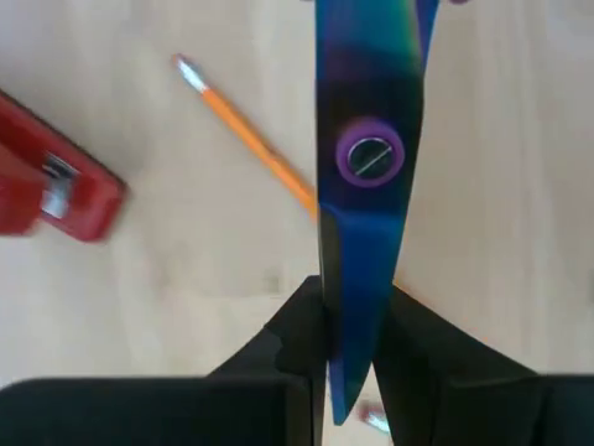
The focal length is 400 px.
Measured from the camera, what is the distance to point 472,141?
0.530 feet

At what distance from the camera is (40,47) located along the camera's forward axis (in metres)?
0.200

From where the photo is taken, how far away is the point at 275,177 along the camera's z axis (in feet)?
0.599

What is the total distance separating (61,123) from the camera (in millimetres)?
203

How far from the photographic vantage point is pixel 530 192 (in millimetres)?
159

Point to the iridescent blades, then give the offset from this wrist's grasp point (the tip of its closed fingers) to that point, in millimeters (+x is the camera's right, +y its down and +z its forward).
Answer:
(361,212), offset (-5, -22, -50)

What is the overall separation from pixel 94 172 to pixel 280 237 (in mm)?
93

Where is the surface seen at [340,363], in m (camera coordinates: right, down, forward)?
(0.009, 0.029, 0.081)

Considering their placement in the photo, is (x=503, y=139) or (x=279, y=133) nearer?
(x=503, y=139)

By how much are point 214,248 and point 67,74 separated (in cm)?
11.1

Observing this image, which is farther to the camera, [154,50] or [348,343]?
[154,50]

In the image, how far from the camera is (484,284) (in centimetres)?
16.9

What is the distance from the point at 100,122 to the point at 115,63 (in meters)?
0.029

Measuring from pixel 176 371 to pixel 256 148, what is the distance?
0.404ft

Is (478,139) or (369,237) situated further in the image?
(478,139)

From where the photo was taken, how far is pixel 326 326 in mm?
80

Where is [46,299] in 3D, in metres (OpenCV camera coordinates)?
(-0.137, 0.042, 0.222)

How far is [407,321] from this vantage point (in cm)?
7.7
